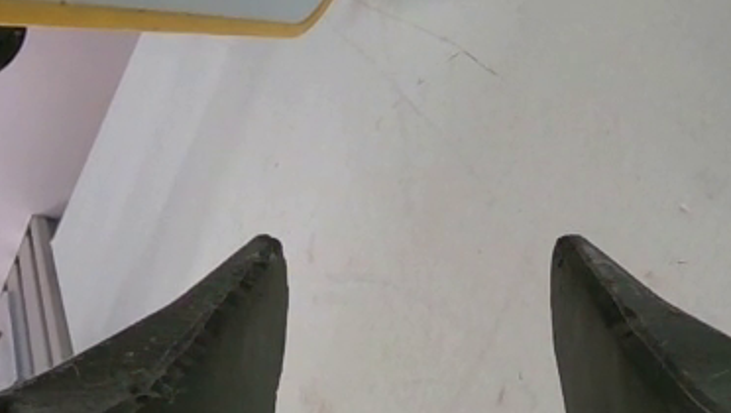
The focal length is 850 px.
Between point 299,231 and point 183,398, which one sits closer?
point 183,398

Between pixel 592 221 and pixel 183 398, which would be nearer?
pixel 183 398

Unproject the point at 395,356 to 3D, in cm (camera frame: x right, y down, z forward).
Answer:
(1.1, 5.2, 29.8)

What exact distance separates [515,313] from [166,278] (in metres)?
0.272

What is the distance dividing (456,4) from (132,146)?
32.9 cm

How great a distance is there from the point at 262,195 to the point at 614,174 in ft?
0.688

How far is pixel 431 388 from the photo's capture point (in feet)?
0.915

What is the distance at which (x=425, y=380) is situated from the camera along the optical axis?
28.2cm

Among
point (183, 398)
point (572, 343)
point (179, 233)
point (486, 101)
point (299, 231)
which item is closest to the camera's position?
point (183, 398)

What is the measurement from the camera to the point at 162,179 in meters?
0.523

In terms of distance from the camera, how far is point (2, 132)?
2.337ft

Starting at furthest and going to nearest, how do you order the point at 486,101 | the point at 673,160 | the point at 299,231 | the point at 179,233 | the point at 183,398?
the point at 179,233 → the point at 299,231 → the point at 486,101 → the point at 673,160 → the point at 183,398

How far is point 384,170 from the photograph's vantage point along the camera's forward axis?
0.329 meters

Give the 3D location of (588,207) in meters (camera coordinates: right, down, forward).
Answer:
(0.064, 0.000, 0.240)

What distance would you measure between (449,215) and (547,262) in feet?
0.165

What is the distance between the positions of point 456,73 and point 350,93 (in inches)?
2.77

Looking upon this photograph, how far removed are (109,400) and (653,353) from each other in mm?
55

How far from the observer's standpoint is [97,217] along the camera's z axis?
604mm

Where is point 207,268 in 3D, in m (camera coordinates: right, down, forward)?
(-0.080, 0.031, 0.441)

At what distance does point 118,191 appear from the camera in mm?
582

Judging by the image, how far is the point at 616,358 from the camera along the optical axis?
0.095 m

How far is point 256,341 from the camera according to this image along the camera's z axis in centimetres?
12.3

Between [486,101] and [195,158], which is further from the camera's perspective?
[195,158]
